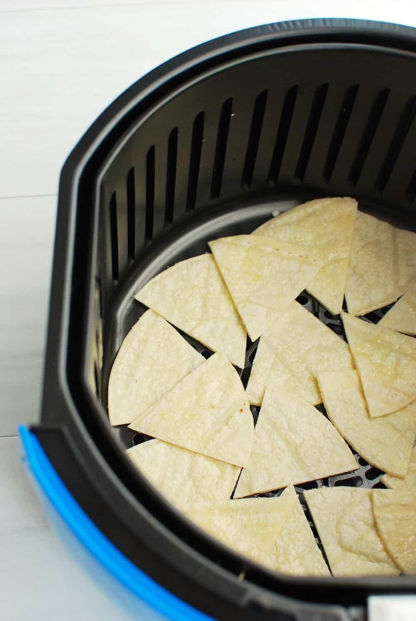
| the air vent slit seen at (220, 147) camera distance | 55.1 cm |
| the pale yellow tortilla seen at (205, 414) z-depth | 52.3 cm |
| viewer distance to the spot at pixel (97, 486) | 39.4 cm |
